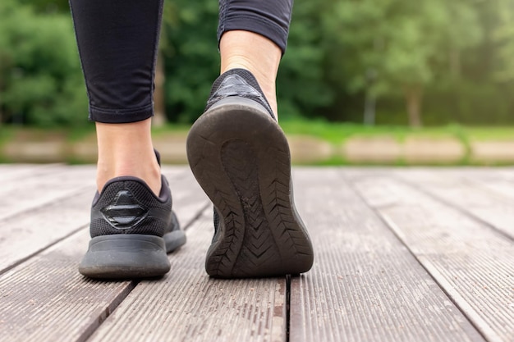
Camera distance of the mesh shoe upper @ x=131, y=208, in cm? 83.3 centimeters
